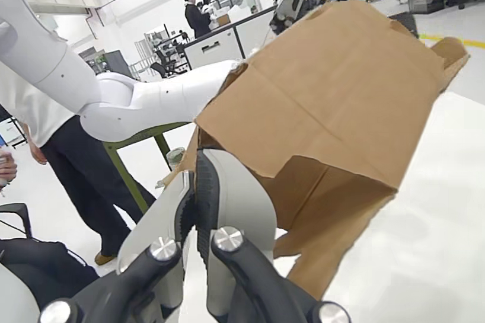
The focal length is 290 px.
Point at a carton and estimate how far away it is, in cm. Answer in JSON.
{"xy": [325, 115], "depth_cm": 12.1}
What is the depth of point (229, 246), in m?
0.082
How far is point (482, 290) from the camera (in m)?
0.263
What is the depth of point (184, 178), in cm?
11.9
